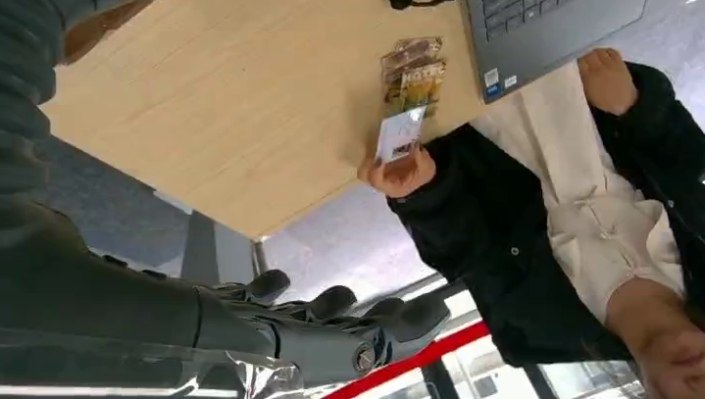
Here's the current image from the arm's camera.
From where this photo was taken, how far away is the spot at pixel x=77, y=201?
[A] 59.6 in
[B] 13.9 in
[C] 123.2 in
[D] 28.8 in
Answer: [A] 59.6 in
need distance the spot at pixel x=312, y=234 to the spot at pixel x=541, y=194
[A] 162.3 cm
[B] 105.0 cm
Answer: [A] 162.3 cm
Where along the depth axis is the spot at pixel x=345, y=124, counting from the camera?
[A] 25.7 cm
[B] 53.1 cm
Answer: [B] 53.1 cm
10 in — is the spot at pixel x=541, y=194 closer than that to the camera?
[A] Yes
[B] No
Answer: [B] No
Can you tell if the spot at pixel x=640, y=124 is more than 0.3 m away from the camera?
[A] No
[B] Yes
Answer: [B] Yes
